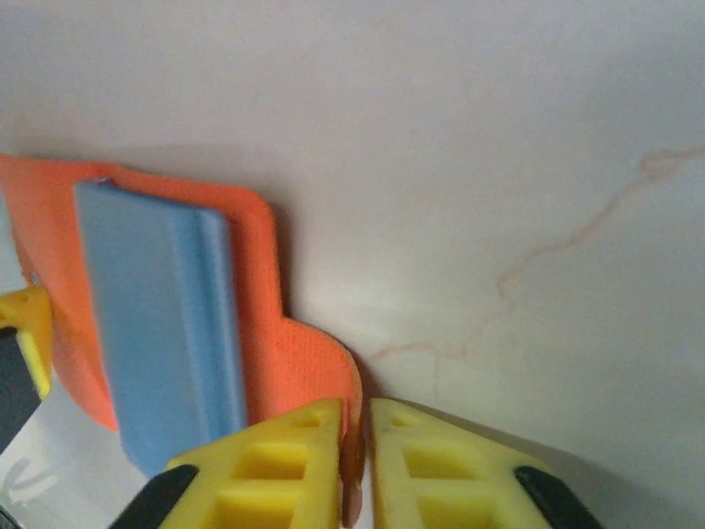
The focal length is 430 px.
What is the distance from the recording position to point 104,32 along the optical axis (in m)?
0.119

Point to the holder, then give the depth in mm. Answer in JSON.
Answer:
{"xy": [256, 265], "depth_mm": 101}

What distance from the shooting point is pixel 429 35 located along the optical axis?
7.1 centimetres

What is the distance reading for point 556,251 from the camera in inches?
2.70

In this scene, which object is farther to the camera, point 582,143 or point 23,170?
point 23,170

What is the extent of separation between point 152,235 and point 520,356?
8.5cm

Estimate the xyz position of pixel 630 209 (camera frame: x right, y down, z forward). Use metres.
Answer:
(0.040, -0.008, 0.062)

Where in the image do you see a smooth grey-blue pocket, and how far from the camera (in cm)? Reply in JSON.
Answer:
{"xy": [154, 320], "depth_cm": 11.1}

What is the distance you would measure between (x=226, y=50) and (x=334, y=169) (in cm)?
3.8

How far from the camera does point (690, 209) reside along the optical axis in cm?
5.8

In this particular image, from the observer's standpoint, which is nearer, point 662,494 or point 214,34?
point 662,494

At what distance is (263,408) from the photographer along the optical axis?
11.2 centimetres

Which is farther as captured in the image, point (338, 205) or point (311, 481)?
point (338, 205)

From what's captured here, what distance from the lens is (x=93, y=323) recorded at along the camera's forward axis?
0.152 meters

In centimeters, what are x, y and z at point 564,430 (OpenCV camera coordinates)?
(3.8, 2.9, 7.6)

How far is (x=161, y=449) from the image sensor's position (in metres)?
0.128

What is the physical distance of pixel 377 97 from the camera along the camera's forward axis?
79 mm

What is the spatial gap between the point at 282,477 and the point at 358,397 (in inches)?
0.99

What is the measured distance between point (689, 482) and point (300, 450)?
6.1 cm
